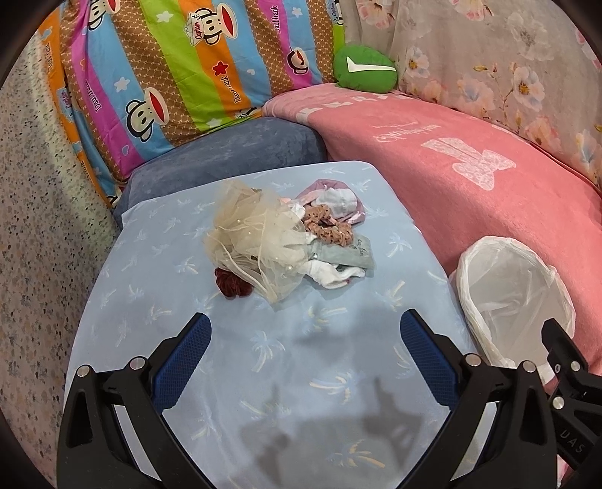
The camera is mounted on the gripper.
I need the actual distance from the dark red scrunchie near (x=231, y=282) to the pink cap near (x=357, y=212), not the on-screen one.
22 centimeters

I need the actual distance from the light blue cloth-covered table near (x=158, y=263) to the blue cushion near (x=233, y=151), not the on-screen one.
50 centimeters

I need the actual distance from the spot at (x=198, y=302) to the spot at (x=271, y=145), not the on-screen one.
60 centimeters

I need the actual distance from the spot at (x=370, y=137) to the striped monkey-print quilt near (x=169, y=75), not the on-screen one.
80 centimeters

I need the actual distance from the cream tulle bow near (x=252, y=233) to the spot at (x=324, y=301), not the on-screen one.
13 centimeters

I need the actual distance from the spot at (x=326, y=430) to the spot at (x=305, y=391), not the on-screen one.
5 centimeters

